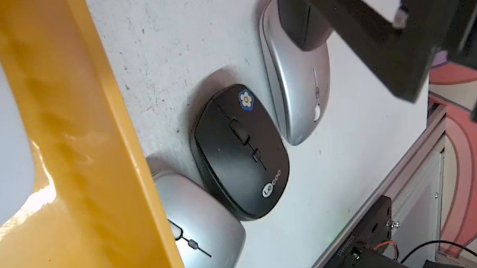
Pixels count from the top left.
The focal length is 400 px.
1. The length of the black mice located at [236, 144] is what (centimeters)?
It's about 8.4 cm long.
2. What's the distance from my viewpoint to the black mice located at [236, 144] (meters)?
0.244 m from the camera.
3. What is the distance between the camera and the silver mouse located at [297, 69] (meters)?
The depth is 0.275 m.
